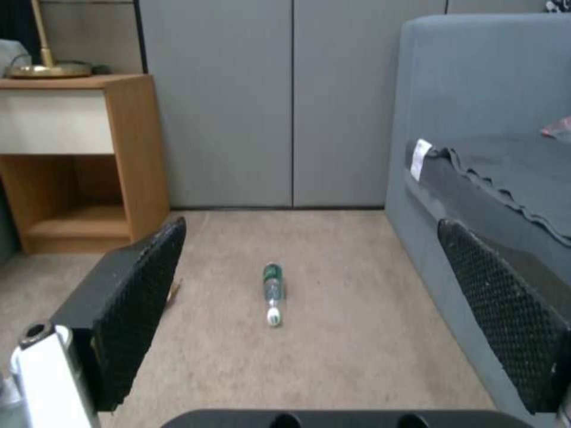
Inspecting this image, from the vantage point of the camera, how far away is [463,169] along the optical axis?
2.151 feet

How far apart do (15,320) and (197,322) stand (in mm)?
472

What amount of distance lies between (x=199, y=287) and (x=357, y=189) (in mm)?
728

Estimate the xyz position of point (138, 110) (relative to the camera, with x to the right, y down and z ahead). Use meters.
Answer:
(-0.502, -0.261, 0.988)

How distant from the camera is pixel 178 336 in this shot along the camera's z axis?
0.702 m

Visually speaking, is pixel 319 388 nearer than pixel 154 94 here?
Yes

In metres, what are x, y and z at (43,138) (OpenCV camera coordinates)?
(-0.710, -0.162, 0.845)

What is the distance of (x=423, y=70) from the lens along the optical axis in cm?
92.9

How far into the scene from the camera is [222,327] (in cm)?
72.1

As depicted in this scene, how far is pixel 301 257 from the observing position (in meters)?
0.968

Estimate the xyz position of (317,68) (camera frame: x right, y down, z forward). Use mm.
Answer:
(122, -410, 1093)

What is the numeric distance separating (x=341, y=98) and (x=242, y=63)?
1.272 feet

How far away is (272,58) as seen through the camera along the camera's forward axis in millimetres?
1080

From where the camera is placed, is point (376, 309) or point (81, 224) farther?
point (81, 224)

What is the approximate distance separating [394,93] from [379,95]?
5.7 cm

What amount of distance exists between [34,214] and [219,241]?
632mm

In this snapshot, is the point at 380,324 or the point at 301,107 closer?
the point at 380,324

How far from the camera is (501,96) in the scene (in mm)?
923

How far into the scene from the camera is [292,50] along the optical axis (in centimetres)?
107.1

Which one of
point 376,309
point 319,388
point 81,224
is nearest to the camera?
point 319,388

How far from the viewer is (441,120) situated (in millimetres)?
949

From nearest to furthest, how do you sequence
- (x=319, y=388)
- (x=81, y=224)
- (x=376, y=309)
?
1. (x=319, y=388)
2. (x=376, y=309)
3. (x=81, y=224)

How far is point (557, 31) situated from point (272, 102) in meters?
0.932
